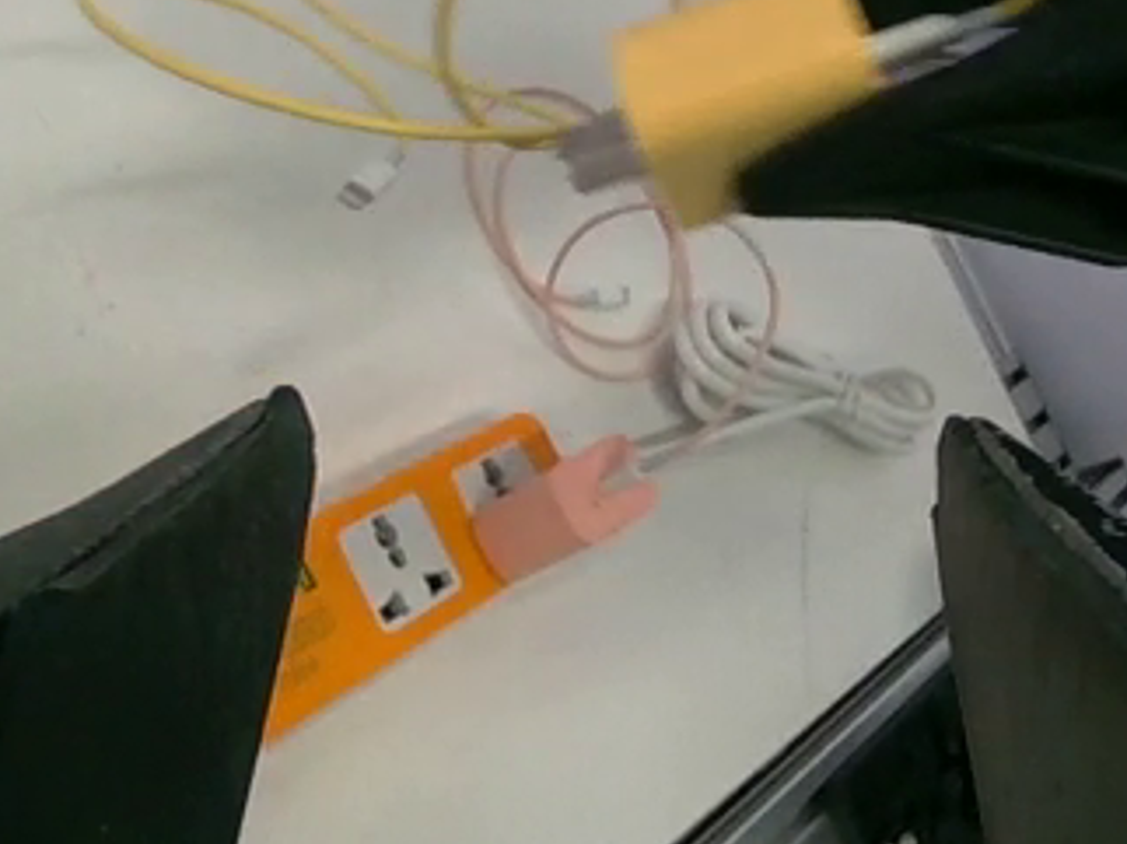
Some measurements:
**With the small pink plug adapter as the goal, is the required motion of the power strip to the left or to the right in the image?**
right

**Is the small pink plug adapter narrow enough to fit between the fingers when they open to 6.5 centimeters? (yes/no)**
yes

